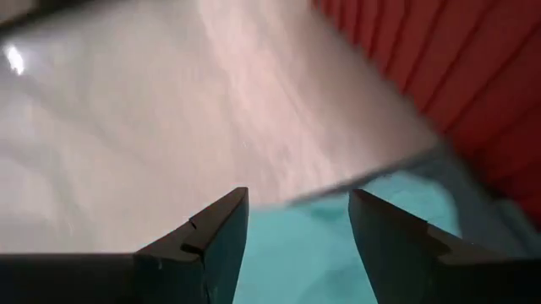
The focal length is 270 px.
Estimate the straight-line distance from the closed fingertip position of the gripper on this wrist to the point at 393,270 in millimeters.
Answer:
44

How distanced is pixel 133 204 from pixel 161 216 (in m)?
0.04

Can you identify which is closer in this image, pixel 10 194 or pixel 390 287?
pixel 390 287

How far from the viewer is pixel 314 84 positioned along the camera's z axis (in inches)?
14.63

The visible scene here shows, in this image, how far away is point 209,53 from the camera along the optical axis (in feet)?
1.38

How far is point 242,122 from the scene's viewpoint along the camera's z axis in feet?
1.20

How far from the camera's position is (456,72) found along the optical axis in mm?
232

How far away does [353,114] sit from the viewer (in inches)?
13.60

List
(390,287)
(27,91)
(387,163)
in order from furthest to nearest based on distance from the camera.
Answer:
(27,91) → (387,163) → (390,287)

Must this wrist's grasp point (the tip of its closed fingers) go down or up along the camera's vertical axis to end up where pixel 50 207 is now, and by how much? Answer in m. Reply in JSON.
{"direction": "down", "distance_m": 0.052}

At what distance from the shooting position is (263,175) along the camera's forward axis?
332mm

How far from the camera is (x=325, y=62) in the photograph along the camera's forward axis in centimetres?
38.4

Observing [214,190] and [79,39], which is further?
[79,39]

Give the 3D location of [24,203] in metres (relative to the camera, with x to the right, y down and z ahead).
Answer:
(-0.325, 0.066, 0.357)

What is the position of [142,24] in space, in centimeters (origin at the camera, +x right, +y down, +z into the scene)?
(-22.1, -21.9, 46.6)

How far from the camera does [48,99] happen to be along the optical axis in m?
0.42

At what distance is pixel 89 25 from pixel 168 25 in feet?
0.49

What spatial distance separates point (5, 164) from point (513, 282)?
1.761 feet

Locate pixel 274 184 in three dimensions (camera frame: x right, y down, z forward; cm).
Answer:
(0.3, 3.7, 32.5)

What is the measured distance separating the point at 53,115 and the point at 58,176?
0.11m

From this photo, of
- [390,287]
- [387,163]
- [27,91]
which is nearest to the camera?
[390,287]

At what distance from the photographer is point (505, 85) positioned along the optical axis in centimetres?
19.7

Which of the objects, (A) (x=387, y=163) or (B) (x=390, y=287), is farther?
(A) (x=387, y=163)

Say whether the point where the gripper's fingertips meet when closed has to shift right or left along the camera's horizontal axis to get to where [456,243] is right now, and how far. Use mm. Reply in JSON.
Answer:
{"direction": "right", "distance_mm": 33}

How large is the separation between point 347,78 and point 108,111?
13.54 inches

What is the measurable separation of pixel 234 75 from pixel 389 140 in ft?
0.75

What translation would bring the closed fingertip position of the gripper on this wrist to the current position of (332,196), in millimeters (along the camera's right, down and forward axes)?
(58, 30, 200)
